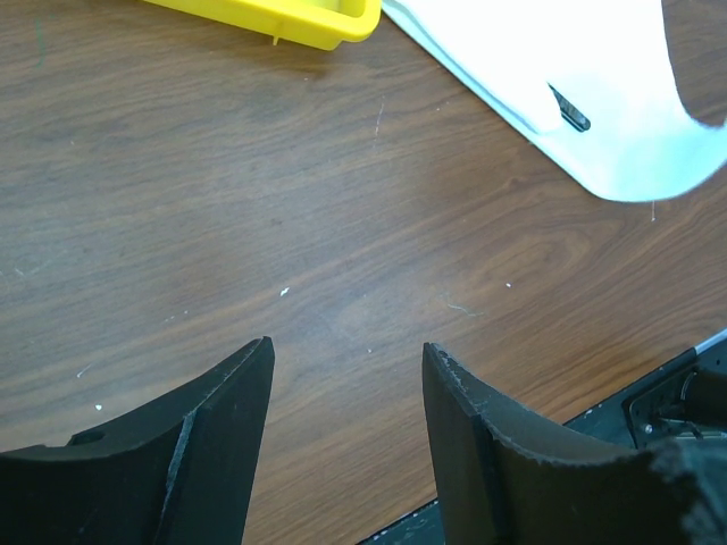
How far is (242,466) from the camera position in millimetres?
111

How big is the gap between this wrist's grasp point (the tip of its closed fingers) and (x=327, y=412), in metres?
0.236

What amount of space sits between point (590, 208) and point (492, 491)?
1.498ft

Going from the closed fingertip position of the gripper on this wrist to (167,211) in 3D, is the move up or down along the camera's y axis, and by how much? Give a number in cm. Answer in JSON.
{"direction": "up", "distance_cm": 7.1}

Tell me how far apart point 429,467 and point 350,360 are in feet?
0.428

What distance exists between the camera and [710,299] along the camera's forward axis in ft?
1.757

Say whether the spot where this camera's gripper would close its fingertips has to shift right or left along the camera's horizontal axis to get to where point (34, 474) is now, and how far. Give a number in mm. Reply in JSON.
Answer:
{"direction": "left", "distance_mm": 25}

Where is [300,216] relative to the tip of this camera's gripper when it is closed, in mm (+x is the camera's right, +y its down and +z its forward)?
(-48, -72, 203)

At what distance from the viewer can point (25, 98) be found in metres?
0.284

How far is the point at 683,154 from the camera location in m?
0.507

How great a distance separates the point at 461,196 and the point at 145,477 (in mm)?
373

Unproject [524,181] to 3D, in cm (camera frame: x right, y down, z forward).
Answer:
(14.8, -9.2, 42.7)

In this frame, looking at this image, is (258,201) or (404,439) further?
(404,439)

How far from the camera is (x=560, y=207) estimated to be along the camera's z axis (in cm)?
44.5

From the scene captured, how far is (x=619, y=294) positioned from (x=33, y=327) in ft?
1.741

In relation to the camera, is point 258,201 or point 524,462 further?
point 258,201

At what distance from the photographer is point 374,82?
1.209ft

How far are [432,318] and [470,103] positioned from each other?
0.199 m

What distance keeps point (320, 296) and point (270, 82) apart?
0.171 meters

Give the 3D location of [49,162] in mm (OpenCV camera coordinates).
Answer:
(-212, -75, 289)

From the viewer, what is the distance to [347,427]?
373mm

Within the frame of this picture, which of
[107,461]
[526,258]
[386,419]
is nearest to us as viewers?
[107,461]

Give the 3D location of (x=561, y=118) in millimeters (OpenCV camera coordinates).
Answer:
(177, -146, 408)

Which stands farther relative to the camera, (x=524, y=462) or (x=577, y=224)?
(x=577, y=224)

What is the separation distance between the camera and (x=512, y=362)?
1.417ft

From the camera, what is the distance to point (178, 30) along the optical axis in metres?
0.314

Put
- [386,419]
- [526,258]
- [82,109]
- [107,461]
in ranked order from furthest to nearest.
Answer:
[526,258], [386,419], [82,109], [107,461]
